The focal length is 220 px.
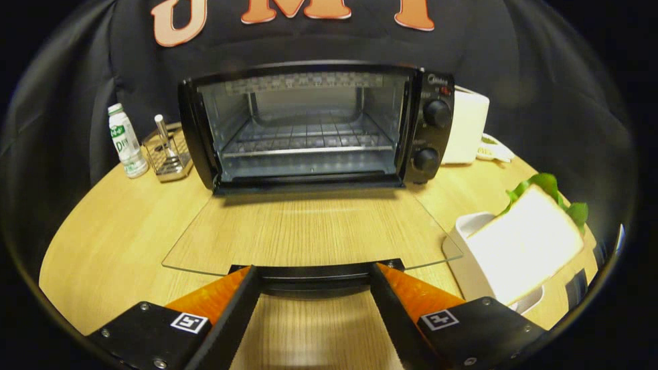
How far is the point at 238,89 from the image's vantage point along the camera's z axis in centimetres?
20.2

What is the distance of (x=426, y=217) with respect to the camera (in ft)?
0.869

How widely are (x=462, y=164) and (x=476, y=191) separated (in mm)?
100

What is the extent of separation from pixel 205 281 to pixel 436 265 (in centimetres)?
24.0

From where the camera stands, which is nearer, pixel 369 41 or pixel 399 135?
pixel 399 135

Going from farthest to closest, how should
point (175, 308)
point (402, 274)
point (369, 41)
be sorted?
1. point (369, 41)
2. point (402, 274)
3. point (175, 308)

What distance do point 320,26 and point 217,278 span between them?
2.450 feet

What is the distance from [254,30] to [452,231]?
762 mm

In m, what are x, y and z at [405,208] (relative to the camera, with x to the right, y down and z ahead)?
(0.104, 0.036, 0.281)

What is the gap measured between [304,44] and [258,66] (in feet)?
1.654

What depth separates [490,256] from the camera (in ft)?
0.540

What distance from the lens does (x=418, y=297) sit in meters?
0.094

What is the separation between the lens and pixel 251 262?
204 mm

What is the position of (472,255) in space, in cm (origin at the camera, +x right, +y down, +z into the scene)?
(13.3, 7.4, 16.0)

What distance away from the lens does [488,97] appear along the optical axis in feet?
2.156

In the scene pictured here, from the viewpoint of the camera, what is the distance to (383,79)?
8.54 inches

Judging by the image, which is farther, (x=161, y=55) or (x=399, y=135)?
(x=161, y=55)

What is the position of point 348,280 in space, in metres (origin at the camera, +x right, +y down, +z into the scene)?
(0.015, 0.077, 0.141)

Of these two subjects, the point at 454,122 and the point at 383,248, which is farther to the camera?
the point at 454,122

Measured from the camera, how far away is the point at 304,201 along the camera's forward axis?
293mm

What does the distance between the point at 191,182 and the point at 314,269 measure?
1.007 ft

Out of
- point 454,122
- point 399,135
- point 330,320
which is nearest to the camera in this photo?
point 330,320

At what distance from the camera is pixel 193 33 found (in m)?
0.453
